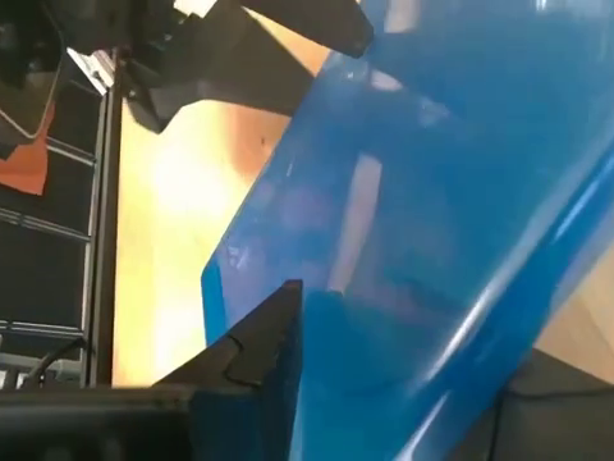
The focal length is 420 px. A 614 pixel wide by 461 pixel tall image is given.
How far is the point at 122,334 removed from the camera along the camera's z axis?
24.2cm

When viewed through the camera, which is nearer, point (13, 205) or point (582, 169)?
point (582, 169)

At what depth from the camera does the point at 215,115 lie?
0.784ft

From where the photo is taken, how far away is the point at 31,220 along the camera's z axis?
4.971 ft

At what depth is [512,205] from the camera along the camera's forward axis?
8.1cm

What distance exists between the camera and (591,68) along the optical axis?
79 millimetres

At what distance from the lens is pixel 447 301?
84 millimetres

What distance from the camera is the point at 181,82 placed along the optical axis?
0.178m

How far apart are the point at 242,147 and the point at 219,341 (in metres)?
0.157

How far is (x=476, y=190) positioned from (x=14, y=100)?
0.149 metres

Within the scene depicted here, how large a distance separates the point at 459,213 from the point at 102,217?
10.86 inches

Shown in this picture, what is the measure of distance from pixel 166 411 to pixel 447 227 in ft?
0.246

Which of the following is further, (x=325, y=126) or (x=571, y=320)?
(x=325, y=126)

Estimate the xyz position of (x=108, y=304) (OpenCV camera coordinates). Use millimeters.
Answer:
(-126, 46, 265)

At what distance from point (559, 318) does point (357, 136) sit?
0.255 ft

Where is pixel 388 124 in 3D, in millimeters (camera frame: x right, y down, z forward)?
(25, -32, 124)

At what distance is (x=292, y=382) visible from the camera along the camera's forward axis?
8.3cm

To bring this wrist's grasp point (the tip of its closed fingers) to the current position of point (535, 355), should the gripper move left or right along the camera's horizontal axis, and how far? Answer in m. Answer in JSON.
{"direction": "right", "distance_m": 0.022}

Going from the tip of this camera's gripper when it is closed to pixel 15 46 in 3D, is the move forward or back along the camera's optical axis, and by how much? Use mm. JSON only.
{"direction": "forward", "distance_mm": 32}

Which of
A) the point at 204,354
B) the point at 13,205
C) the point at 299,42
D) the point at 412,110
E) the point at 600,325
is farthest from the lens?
the point at 13,205

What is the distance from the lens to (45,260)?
59.72 inches

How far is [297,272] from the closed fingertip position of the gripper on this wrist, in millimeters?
28

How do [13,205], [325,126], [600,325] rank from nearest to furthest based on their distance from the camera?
1. [600,325]
2. [325,126]
3. [13,205]

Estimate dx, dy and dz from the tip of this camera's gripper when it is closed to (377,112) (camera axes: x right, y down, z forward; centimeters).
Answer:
(0.8, -5.6, 2.1)

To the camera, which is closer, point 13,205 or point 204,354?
point 204,354

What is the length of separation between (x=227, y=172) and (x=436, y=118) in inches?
5.16

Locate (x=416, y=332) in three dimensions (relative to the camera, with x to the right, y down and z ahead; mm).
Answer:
(24, 22, 88)
